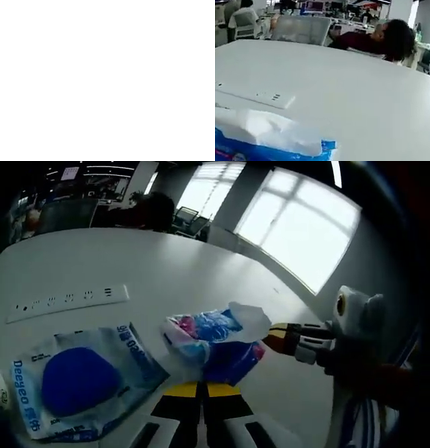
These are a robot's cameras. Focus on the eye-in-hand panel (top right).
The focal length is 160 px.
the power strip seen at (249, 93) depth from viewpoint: 14.9 in
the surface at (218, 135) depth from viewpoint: 5.5 in
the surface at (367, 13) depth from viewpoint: 184.3 in
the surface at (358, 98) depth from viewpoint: 16.0 in
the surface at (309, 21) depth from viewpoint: 41.0 in
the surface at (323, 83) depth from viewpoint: 18.1 in
